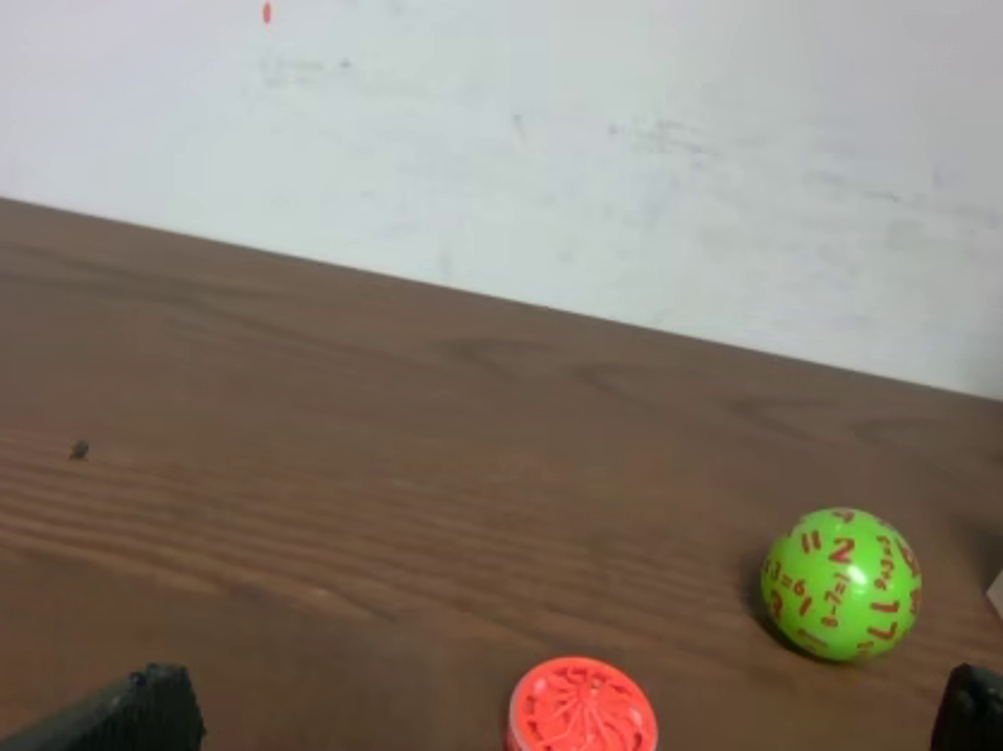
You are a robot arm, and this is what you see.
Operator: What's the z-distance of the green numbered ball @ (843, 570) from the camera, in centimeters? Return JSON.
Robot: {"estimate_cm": 31.6}
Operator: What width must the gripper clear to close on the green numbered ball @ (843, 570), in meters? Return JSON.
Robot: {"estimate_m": 0.064}
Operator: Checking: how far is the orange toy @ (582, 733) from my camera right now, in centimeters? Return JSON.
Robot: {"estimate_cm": 26.2}
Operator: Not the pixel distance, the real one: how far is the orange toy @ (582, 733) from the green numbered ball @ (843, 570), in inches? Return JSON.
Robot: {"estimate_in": 5.1}
